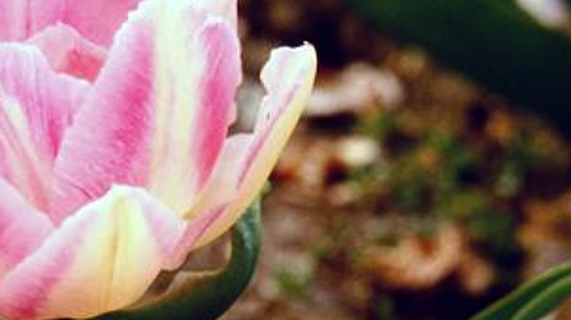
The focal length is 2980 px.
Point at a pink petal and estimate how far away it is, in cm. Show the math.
Pixel: (153, 108)
Endpoints: (59, 217), (212, 16)
Span in pixels = √((212 - 59)² + (217 - 16)²) = 253 px
True span ≈ 3.7 cm
Depth = focal length × true span / span in pixels = 2980 × 3.7 / 253 = 43.6 cm
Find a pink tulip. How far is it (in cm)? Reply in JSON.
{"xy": [12, 113], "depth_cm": 44.0}
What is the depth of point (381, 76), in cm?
83.1
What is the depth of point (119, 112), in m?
0.44
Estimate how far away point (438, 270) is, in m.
0.76
